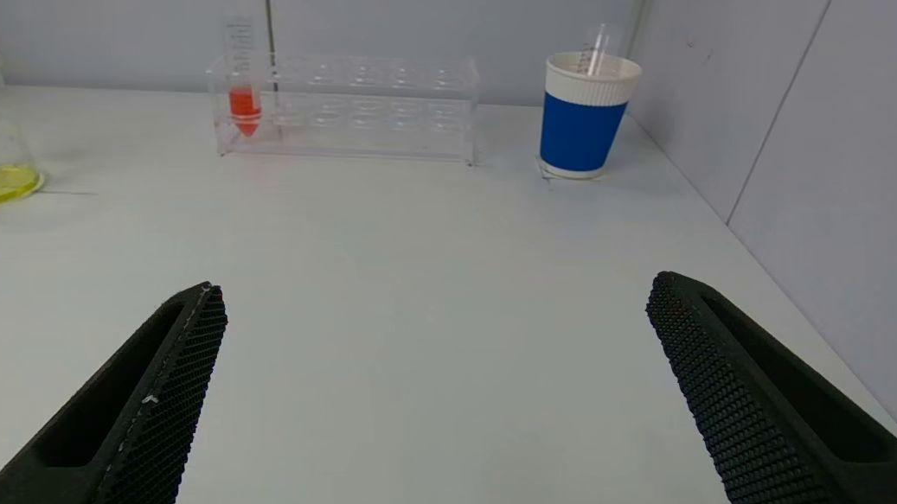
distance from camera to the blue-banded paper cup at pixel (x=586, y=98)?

45.2 cm.

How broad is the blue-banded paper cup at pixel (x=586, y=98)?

6.3 cm.

